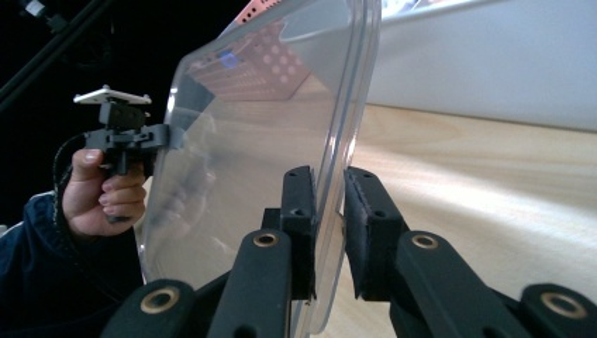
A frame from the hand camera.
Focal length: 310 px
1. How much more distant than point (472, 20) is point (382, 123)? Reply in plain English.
From the camera, point (382, 123) is more distant than point (472, 20) by 4.3 inches.
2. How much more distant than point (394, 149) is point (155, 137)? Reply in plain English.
From the camera, point (155, 137) is more distant than point (394, 149) by 5.3 inches.
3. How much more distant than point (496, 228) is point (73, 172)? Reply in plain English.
From the camera, point (73, 172) is more distant than point (496, 228) by 8.6 inches.
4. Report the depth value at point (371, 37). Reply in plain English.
Along the camera's viewing axis, point (371, 37) is 4.7 inches out.
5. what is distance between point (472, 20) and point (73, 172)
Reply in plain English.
Going straight from point (472, 20) to point (73, 172) covers 16.0 inches.
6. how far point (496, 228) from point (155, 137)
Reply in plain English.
Measured point to point, point (496, 228) and point (155, 137) are 12.6 inches apart.
